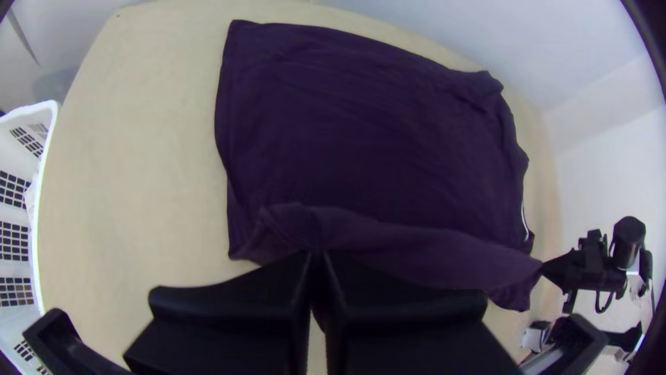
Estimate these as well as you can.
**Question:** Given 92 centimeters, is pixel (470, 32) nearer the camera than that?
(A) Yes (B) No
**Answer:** (A)

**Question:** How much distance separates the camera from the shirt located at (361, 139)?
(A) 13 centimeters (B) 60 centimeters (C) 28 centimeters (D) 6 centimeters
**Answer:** (C)

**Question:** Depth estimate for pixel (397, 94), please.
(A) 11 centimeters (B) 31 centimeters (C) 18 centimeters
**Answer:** (B)

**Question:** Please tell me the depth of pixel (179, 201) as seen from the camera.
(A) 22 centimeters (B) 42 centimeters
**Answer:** (A)

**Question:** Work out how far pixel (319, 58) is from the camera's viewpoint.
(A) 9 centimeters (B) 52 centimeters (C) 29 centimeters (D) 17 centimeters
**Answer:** (C)

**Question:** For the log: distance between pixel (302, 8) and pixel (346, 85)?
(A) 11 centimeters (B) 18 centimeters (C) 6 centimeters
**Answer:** (B)

